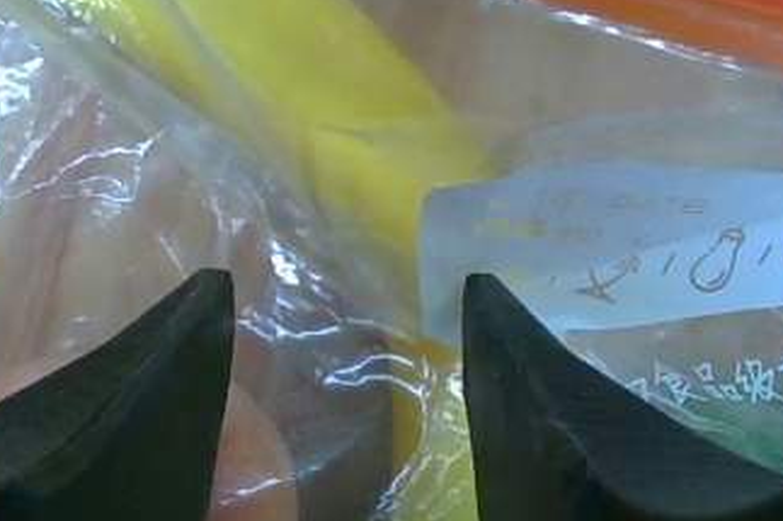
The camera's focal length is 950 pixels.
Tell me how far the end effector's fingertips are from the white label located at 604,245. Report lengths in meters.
0.043 m

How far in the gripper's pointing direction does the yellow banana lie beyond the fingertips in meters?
0.050 m

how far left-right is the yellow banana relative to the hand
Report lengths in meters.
left: 0.025 m

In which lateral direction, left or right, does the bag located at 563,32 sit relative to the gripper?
right

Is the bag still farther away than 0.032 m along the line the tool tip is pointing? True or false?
true

